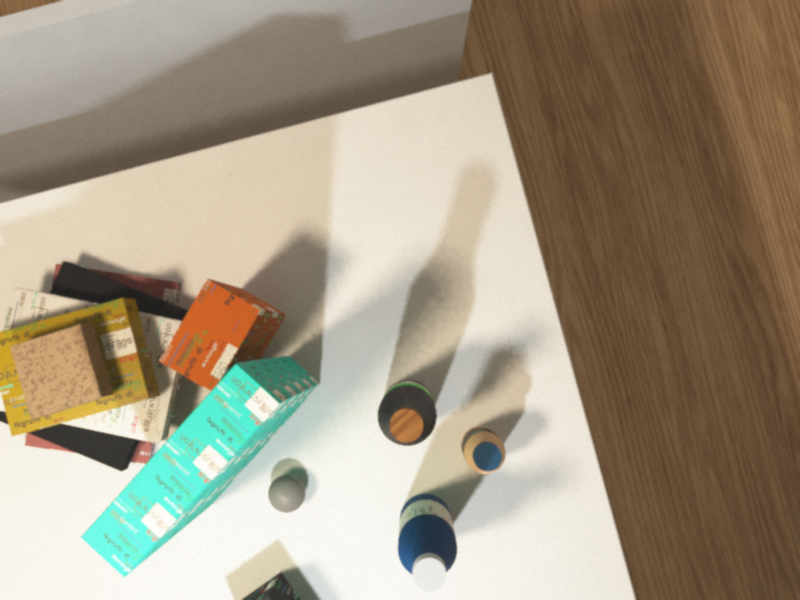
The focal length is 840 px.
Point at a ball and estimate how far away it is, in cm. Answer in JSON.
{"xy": [286, 493], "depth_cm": 94.1}
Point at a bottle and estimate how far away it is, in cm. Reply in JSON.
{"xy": [483, 450], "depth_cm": 88.3}
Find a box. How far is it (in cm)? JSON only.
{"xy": [199, 460], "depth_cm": 69.1}
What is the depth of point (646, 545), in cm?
180.5
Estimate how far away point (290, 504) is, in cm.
94.3
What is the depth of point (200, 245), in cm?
99.8
